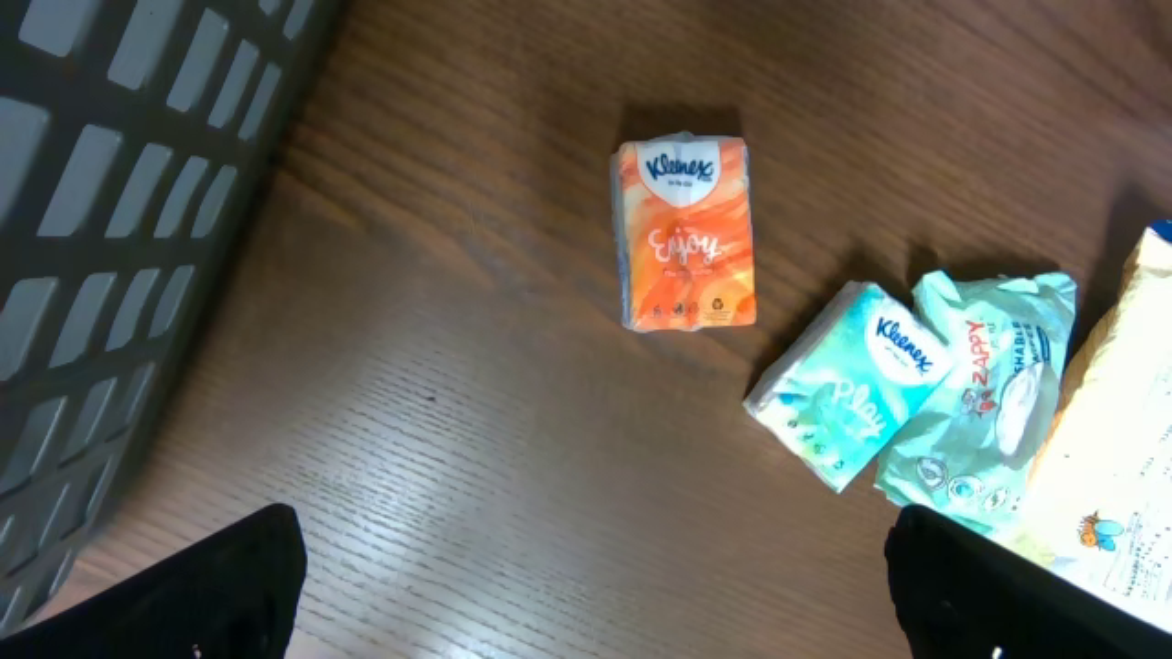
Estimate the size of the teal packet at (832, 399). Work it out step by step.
Physical size ≈ 7.3 cm
Edges: (787, 448), (911, 315)
Apparent size = √((911 - 787)² + (448 - 315)²) = 182 px
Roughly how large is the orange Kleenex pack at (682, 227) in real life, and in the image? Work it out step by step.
Physical size ≈ 7.5 cm
Edges: (678, 134), (688, 328)
Apparent size = √((688 - 678)² + (328 - 134)²) = 194 px
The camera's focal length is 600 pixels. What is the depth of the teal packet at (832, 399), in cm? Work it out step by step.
Depth = focal length × physical size / apparent size = 600 × 7.3 / 182 = 24.1 cm
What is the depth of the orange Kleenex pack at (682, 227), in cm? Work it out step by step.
Depth = focal length × physical size / apparent size = 600 × 7.5 / 194 = 23.2 cm
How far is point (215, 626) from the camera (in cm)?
7.6
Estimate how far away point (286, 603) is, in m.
0.092
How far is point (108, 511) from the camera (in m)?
0.244
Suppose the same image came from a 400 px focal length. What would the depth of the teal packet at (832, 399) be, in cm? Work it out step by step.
Depth = focal length × physical size / apparent size = 400 × 7.3 / 182 = 16.0 cm
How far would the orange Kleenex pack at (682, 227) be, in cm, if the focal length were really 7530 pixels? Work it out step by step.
Depth = focal length × physical size / apparent size = 7530 × 7.5 / 194 = 291.1 cm
